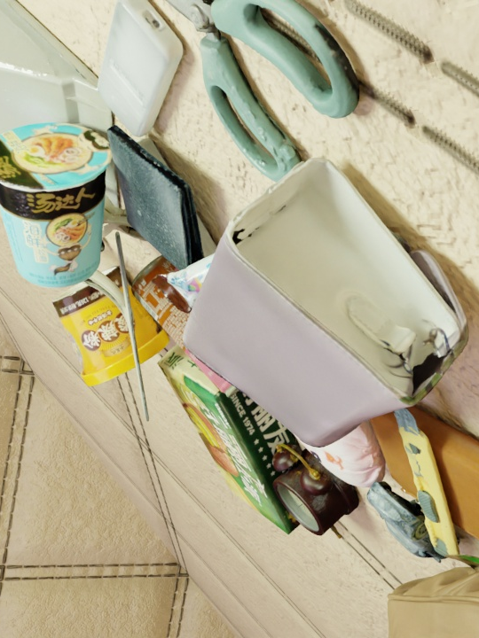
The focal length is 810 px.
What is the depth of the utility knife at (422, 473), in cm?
59.3
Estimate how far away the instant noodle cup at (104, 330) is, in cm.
100.7
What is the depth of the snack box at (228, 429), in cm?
92.3
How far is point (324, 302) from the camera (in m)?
0.483
